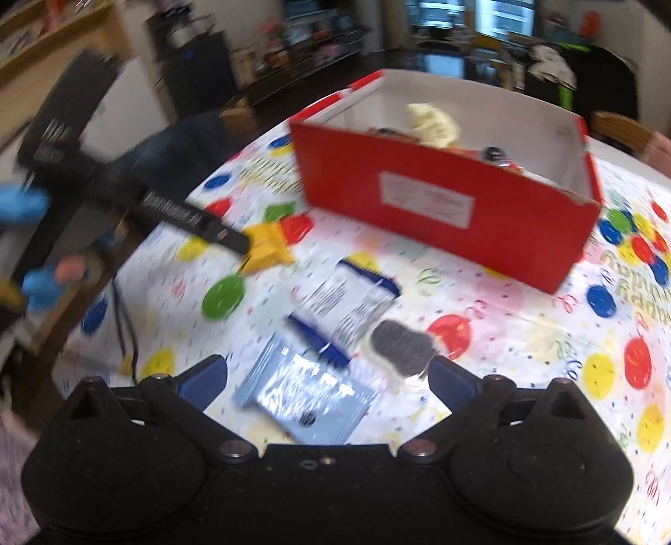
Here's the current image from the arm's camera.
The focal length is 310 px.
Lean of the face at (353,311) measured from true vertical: 85°
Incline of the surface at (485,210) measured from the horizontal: 87°
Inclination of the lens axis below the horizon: 50°
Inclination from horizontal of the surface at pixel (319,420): 19°
